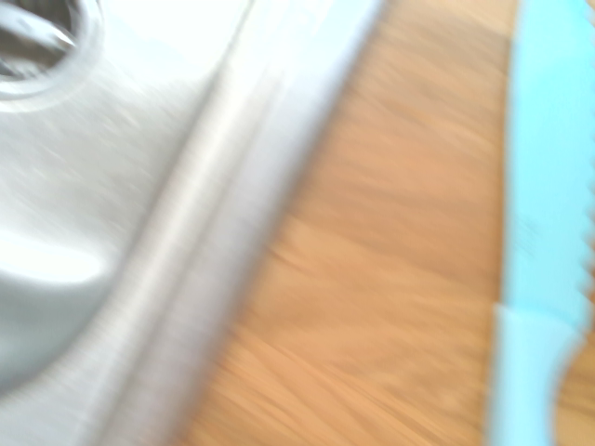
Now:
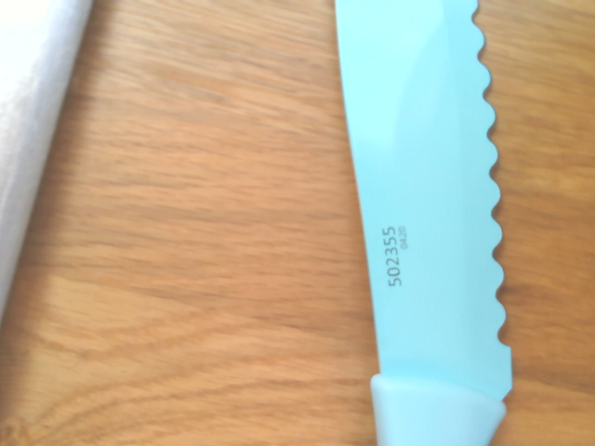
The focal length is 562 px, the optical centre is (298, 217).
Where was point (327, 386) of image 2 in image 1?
[458, 317]
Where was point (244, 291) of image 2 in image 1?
[412, 247]
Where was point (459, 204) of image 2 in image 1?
[565, 210]
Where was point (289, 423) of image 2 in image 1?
[430, 337]
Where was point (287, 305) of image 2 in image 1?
[440, 260]
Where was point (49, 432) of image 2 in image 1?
[277, 319]
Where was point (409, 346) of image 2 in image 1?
[520, 298]
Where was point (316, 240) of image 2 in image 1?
[465, 220]
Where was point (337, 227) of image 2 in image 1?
[480, 213]
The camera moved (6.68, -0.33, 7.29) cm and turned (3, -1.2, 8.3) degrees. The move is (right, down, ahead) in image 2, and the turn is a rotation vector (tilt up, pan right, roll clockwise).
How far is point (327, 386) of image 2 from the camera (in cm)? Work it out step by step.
In image 1: (458, 317)
Lens distortion: small
Without the rotation = (458, 317) rotated by (-3, 1.2, -8.3) degrees = (488, 323)
Shift in x = 488 - 327 = 161 px
Pixels from centre = 488 - 298 = 190 px
Depth = (focal length * move right - pixels from centre * move ahead) / shift = (562 * 6.68 - 190 * 7.29) / 161 = (3754.16 - 1385.1) / 161 = 2369.06 / 161 = 14.7 cm
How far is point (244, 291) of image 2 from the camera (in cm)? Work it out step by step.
In image 1: (412, 247)
Lens distortion: small
Without the rotation = (412, 247) rotated by (-3, 1.2, -8.3) degrees = (430, 259)
Shift in x = 430 - 244 = 186 px
Pixels from centre = 430 - 298 = 132 px
Depth = (focal length * move right - pixels from centre * move ahead) / shift = (562 * 6.68 - 132 * 7.29) / 186 = (3754.16 - 962.28) / 186 = 2791.88 / 186 = 15.0 cm
